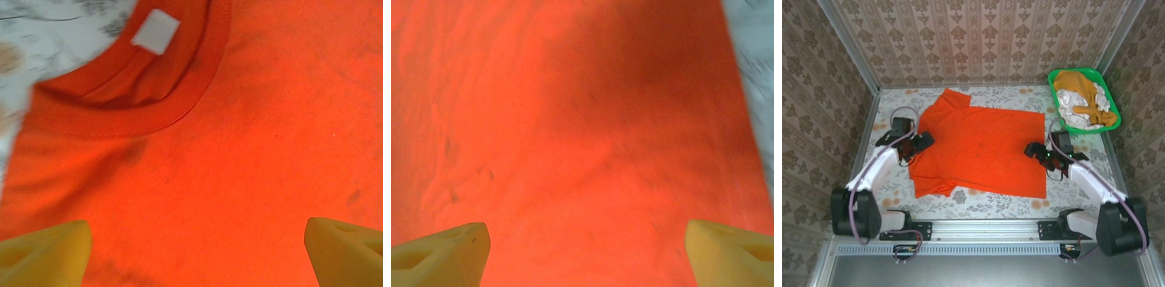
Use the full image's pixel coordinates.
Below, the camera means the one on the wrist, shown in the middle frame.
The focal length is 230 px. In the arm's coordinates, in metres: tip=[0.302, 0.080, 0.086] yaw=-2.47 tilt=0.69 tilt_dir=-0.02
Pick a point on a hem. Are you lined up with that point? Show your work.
Hem: pixel (741, 119)
Spot straight below the gripper: (645, 194)
Offset right in the image ≈ 0.054 m
Offset up in the image ≈ 0.047 m
Image right, in the arm's axes = (cos(yaw), sin(yaw)) = (cos(-2.47), sin(-2.47)) = (-0.783, -0.622)
Image up, in the arm's axes = (-sin(yaw), cos(yaw)) = (0.622, -0.783)
Move = offset right * image right + offset up * image up = 0.054 * (-0.783, -0.622) + 0.047 * (0.622, -0.783) = (-0.013, -0.070) m
New position = tip + move = (0.302, 0.080) + (-0.013, -0.070) = (0.289, 0.010) m
Distance to move = sqrt((-0.013)^2 + (-0.070)^2) = 0.071 m
Lined up (within 0.02 m)? 0.071 >= 0.02, so no
